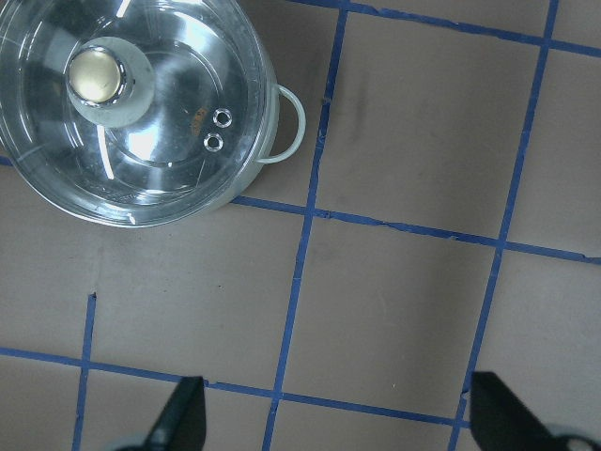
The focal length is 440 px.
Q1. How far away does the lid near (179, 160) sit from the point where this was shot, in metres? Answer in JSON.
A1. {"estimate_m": 0.429}

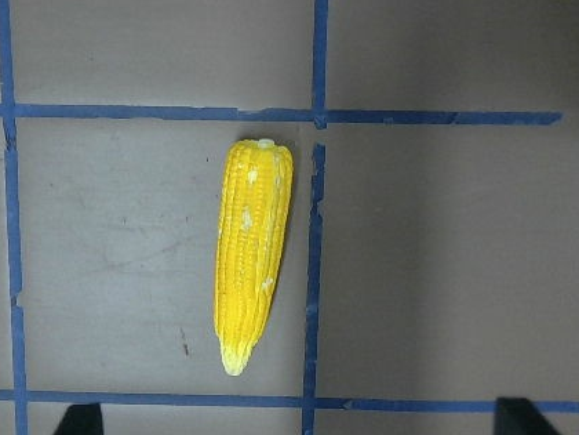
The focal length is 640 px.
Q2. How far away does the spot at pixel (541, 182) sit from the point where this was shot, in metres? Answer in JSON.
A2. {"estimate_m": 0.505}

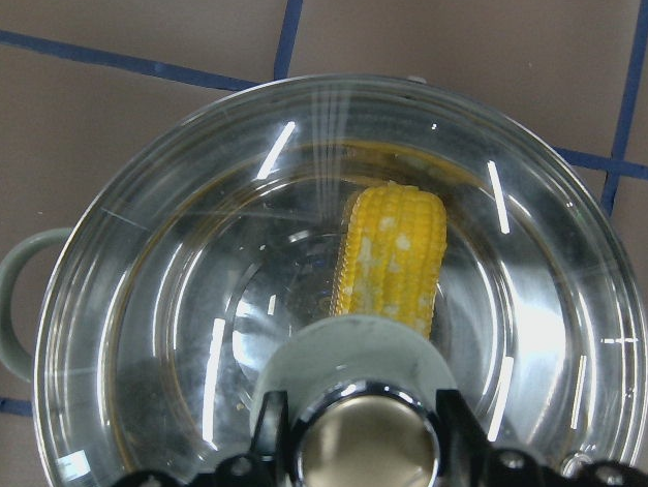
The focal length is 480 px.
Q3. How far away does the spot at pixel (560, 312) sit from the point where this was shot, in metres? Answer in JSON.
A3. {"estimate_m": 0.218}

